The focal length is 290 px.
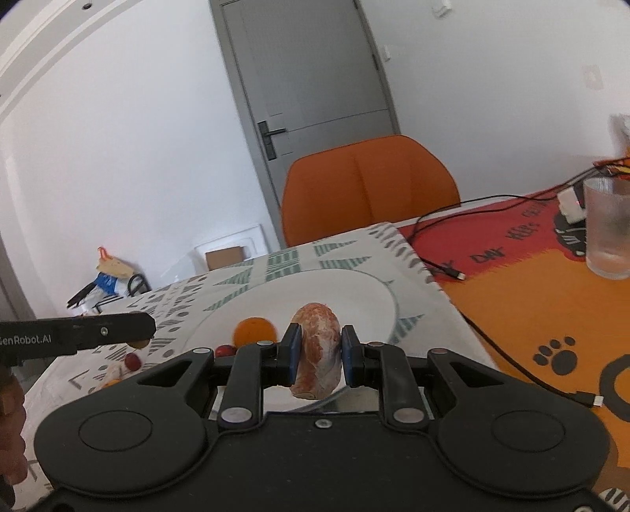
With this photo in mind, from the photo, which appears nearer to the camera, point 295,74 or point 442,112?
point 442,112

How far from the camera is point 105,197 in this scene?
149.3 cm

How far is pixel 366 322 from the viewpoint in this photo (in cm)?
24.7

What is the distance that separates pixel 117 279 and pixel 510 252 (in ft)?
6.373

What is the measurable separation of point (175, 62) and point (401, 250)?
5.677 ft

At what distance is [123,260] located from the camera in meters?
1.646

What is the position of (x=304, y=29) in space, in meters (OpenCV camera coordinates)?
(-0.101, -1.272, 1.243)

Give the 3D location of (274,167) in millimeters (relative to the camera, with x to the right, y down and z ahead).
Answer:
(-266, -506, 1537)

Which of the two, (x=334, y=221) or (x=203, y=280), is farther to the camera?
(x=334, y=221)

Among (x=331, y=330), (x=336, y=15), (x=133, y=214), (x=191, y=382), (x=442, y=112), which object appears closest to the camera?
(x=191, y=382)

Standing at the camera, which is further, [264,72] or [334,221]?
[264,72]

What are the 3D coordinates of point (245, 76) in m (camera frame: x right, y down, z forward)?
(-0.423, -1.003, 1.336)

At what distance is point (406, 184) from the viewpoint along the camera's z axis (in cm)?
70.7

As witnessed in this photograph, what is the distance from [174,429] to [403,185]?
0.738m

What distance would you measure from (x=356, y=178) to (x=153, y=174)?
4.488ft

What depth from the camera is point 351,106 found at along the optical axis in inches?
56.18

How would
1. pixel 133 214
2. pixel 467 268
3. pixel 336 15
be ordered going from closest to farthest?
pixel 467 268 < pixel 336 15 < pixel 133 214

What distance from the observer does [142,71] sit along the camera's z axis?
123.9 centimetres

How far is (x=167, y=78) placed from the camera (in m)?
1.287

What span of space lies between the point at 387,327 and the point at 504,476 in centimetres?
17.5

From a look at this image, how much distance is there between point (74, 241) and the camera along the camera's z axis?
5.110 ft

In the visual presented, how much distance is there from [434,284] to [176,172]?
1.654 m

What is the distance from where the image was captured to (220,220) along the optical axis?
5.328 feet
